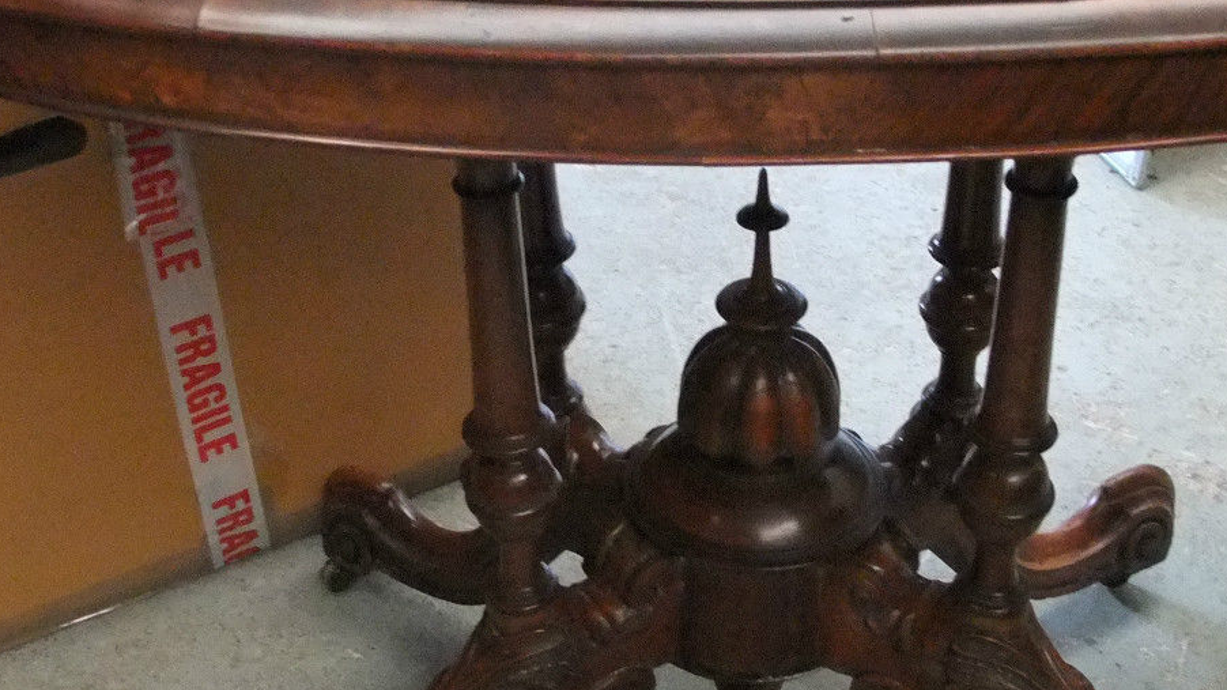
As the crow flies, the small cardboard box at column 48, row 332 to the carved pedestal base at column 755, row 595 is 63 centimeters.
The camera is separated from the carved pedestal base by 170 centimeters.
